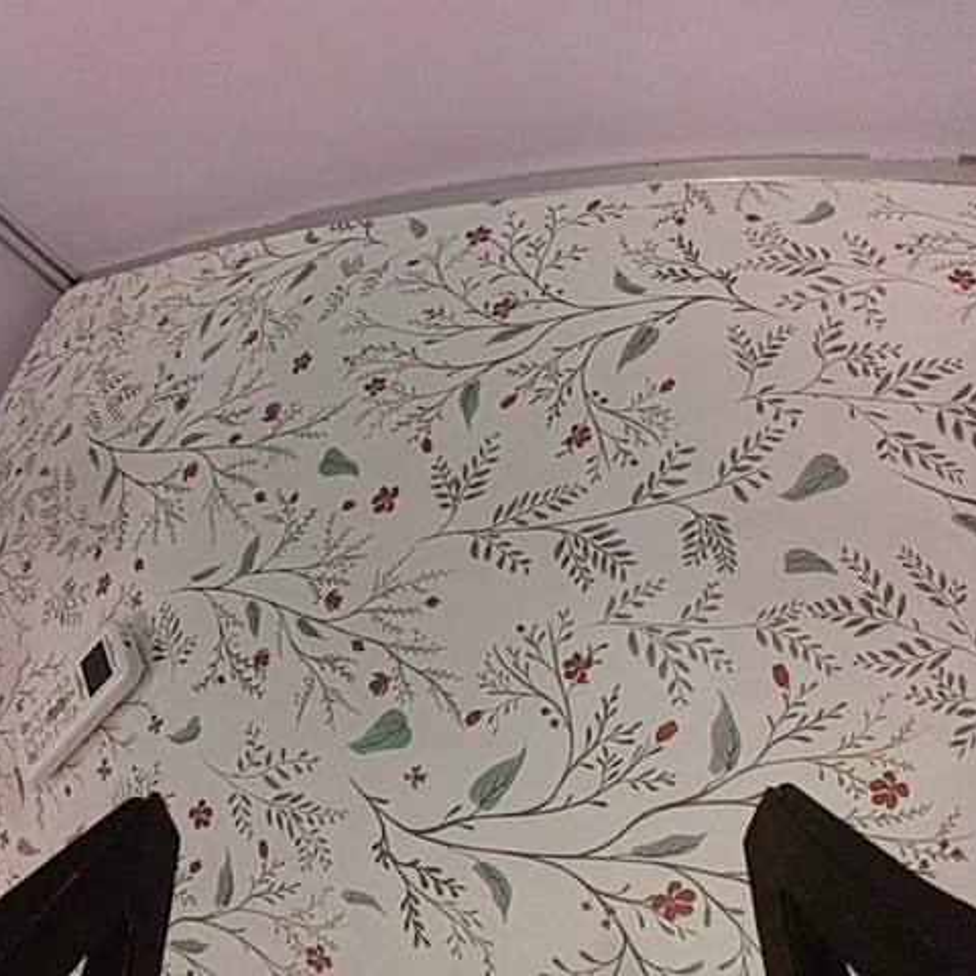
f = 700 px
The Euclidean distance from the gripper fingertips to the floral cloth near [525, 529] is two hundred thirty-six millimetres.
The Euclidean distance from the gripper fingertips to the remote control near [96, 680] is three hundred seventy millimetres.
